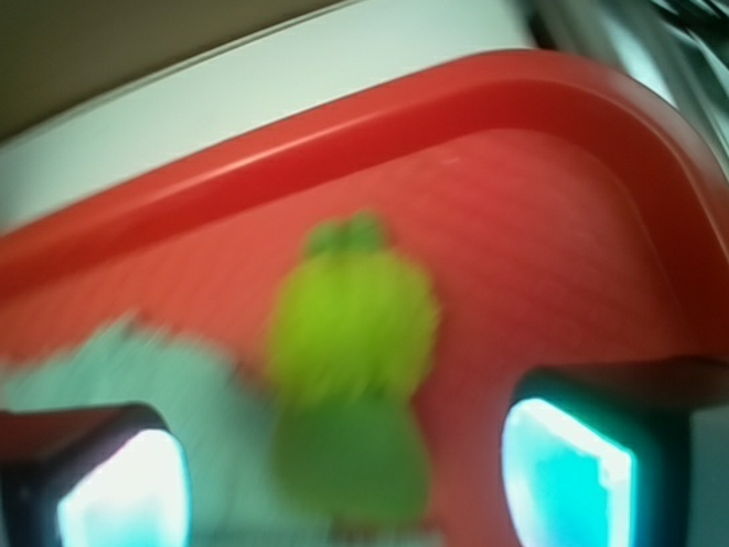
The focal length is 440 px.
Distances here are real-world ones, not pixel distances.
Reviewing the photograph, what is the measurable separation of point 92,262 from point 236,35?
0.095 m

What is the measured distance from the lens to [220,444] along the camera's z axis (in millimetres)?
119

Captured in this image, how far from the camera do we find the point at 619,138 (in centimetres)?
12.6

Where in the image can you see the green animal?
[349, 365]

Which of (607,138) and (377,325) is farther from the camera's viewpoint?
(607,138)

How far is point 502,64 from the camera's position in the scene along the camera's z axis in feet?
0.410

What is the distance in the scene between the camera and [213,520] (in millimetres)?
113

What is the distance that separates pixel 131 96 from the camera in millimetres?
153

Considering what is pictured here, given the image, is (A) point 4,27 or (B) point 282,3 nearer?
(A) point 4,27

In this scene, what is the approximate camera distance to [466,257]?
0.130 m

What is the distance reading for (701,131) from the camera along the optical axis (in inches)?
4.78

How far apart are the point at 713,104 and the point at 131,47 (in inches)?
7.44

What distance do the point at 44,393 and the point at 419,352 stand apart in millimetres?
115

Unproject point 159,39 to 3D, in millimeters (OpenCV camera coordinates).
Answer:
(-72, -83, 148)

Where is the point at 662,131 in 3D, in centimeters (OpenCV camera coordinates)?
(8.2, -3.9, 11.8)

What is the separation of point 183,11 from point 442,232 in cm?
11.5

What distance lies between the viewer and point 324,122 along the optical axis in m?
0.125
